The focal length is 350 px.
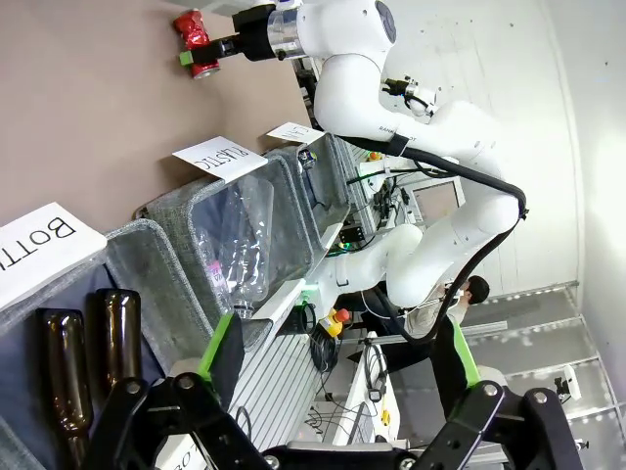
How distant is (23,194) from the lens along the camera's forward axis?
27.4cm

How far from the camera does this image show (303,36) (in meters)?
0.419

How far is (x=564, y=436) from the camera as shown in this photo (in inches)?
2.65

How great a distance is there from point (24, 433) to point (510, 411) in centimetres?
38.4

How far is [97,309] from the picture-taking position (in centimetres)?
33.5

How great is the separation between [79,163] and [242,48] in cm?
28.7

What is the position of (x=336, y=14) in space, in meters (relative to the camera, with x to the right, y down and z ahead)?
(0.040, -0.289, 0.385)

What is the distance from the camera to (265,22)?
17.01 inches

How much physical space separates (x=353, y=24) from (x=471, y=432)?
44.9cm

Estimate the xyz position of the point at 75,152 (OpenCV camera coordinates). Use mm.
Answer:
(-264, -104, 341)

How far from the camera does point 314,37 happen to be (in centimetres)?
41.7

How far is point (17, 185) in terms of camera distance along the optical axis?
0.267 m

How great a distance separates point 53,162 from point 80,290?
145mm

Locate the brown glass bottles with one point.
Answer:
[68, 364]

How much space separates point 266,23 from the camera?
432 millimetres
